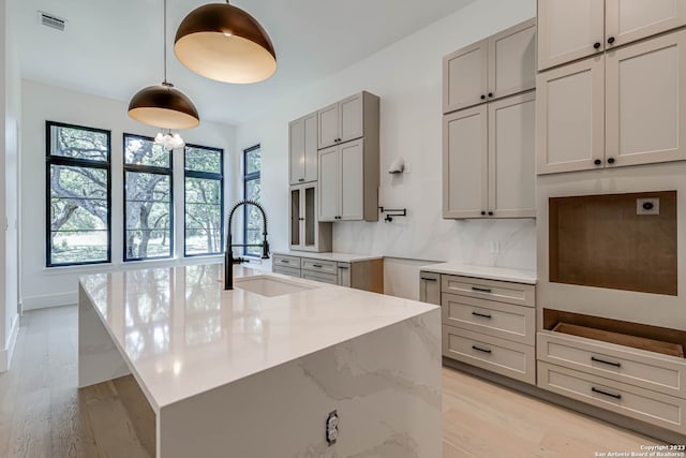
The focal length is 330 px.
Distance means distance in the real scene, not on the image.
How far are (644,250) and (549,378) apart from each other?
0.99 metres

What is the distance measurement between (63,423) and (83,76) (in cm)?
446

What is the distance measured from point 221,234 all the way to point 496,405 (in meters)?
5.72

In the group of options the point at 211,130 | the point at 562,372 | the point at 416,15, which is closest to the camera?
the point at 562,372

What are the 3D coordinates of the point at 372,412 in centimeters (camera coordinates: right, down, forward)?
(10, 64, 113)

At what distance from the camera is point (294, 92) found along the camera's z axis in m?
5.07

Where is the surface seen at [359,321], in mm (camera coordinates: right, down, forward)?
(62, 343, 1216)

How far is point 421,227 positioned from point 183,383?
2.93 meters

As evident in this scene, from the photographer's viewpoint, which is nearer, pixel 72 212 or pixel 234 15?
pixel 234 15

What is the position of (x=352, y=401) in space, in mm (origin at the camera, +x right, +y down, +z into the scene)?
(30, 561, 1062)

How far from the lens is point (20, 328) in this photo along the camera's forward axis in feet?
12.4

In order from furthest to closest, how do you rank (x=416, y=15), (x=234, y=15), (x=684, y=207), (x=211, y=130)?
(x=211, y=130) > (x=416, y=15) > (x=684, y=207) > (x=234, y=15)

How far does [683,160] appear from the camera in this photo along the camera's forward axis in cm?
171

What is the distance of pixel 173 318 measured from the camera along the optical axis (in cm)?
125

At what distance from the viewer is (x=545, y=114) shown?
7.10 ft

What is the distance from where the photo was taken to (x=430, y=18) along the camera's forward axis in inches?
127

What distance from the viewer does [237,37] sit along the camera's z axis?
1450 millimetres

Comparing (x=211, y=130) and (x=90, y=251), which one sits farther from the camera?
(x=211, y=130)

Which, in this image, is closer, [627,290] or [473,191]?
[627,290]

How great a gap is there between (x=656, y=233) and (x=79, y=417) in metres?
3.73

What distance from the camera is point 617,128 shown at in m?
1.89

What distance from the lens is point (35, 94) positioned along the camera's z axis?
15.1 ft

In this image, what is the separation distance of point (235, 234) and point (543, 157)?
5470 mm
